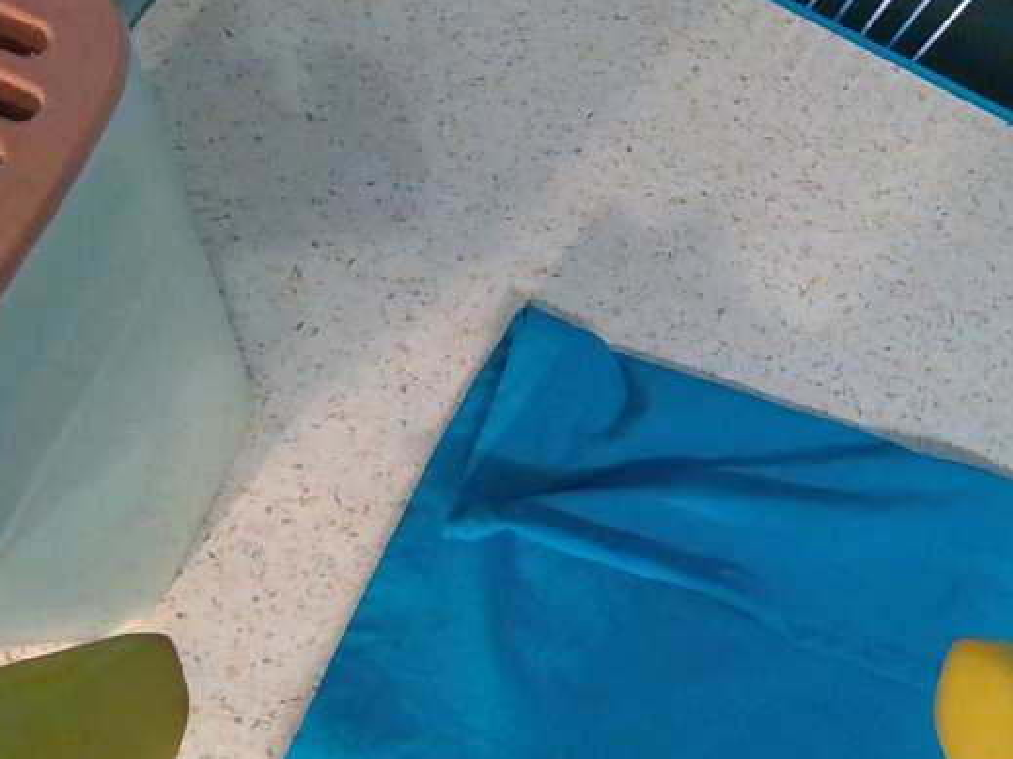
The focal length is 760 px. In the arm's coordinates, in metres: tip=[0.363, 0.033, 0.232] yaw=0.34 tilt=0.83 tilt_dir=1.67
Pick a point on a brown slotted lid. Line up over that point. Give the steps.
Brown slotted lid: at (43, 153)
Going straight down, the gripper lands at: (422, 663)
Error right in the picture ≈ -0.078 m
Error up in the picture ≈ 0.076 m
Picture right, in the arm's axes = (cos(yaw), sin(yaw)) = (cos(0.34), sin(0.34)) = (0.943, 0.333)
Picture up, in the arm's axes = (-sin(yaw), cos(yaw)) = (-0.333, 0.943)
Move = error right × picture right + error up × picture up = -0.078 × (0.943, 0.333) + 0.076 × (-0.333, 0.943) = (-0.099, 0.046) m
Target = tip + move = (0.363, 0.033) + (-0.099, 0.046) = (0.264, 0.079) m
Distance to move = √((-0.099)² + 0.046²) = 0.109 m
Lined up to begin with (within 0.02 m)? 0.109 ≥ 0.02, so no
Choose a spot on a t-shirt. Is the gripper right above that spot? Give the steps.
T-shirt: at (567, 402)
Going straight down, the gripper lands at: (422, 663)
Error right in the picture ≈ 0.056 m
Error up in the picture ≈ 0.107 m
Picture right, in the arm's axes = (cos(yaw), sin(yaw)) = (cos(0.34), sin(0.34)) = (0.943, 0.333)
Picture up, in the arm's axes = (-sin(yaw), cos(yaw)) = (-0.333, 0.943)
Move = error right × picture right + error up × picture up = 0.056 × (0.943, 0.333) + 0.107 × (-0.333, 0.943) = (0.017, 0.120) m
Target = tip + move = (0.363, 0.033) + (0.017, 0.120) = (0.380, 0.153) m
Distance to move = √(0.017² + 0.120²) = 0.121 m
Lined up (within 0.02 m)? 0.121 ≥ 0.02, so no
